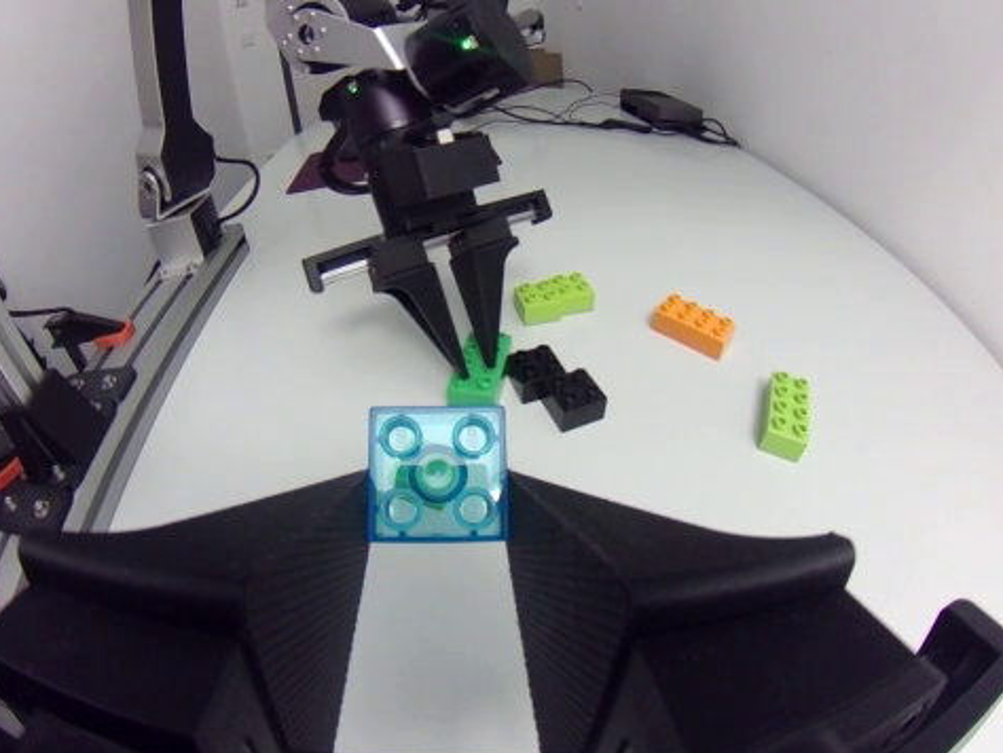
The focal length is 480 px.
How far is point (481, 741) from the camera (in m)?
0.16
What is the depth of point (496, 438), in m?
0.11
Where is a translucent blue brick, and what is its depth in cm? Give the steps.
Position in the image: (434, 464)
Endpoints: (438, 407), (438, 542)
Size in pixels = 542 - 407 = 135 px
Actual size ≈ 3.1 cm
Distance = focal length * actual size / size in pixels = 480 * 3.1 / 135 = 11.0 cm
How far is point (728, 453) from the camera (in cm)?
26.3
